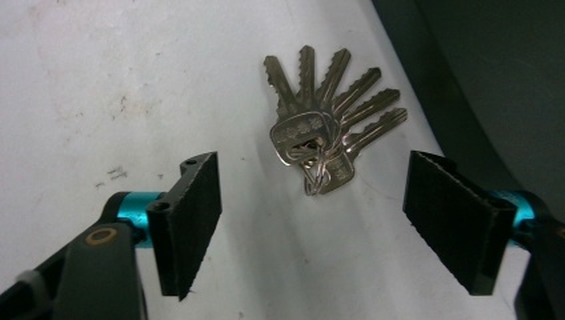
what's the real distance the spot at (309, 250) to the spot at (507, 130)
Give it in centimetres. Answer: 9.5 centimetres
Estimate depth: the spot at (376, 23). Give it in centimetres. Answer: Estimated at 12.8 centimetres.
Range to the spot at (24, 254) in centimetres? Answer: It's roughly 13.1 centimetres from the lens.
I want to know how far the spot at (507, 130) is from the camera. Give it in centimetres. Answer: Looks like 11.9 centimetres.
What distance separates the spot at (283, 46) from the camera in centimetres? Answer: About 13.1 centimetres.
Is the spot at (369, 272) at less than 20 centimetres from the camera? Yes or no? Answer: yes
